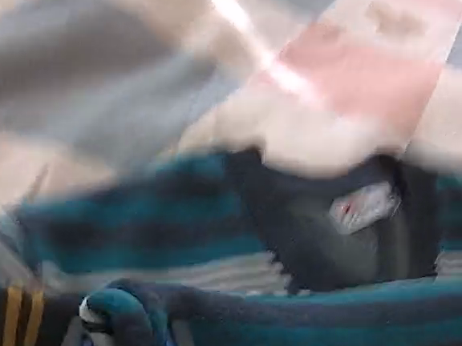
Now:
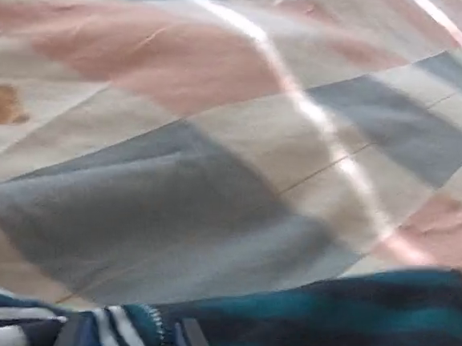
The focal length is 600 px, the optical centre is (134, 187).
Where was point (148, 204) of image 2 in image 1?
[49, 53]
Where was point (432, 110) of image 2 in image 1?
out of view
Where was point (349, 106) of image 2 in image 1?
out of view
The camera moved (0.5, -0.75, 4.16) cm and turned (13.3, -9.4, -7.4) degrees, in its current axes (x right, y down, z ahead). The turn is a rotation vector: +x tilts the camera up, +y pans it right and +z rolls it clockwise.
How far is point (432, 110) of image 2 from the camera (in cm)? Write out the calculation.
Same point in image 1: out of view, so can't triangulate
Depth by eye ≈ 52.9 cm
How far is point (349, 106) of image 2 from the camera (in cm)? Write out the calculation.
Same point in image 1: out of view, so can't triangulate
Depth by eye ≈ 45.0 cm
